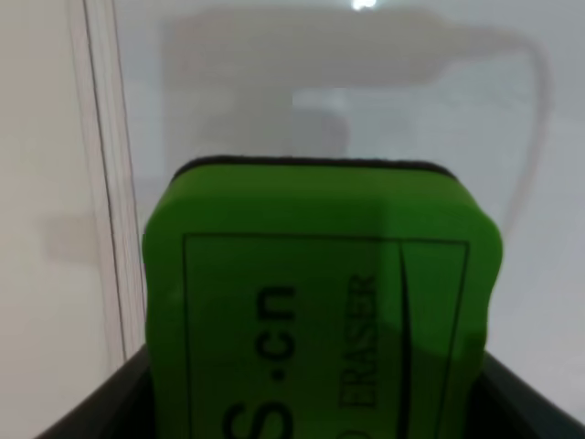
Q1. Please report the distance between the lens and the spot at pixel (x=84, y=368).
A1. Approx. 0.271m

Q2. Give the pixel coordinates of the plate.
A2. Not visible

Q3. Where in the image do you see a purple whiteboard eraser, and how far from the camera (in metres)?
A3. Purple whiteboard eraser not visible

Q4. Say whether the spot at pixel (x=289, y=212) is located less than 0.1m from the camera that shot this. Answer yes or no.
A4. Yes

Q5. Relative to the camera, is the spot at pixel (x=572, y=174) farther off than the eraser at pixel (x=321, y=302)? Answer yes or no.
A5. Yes

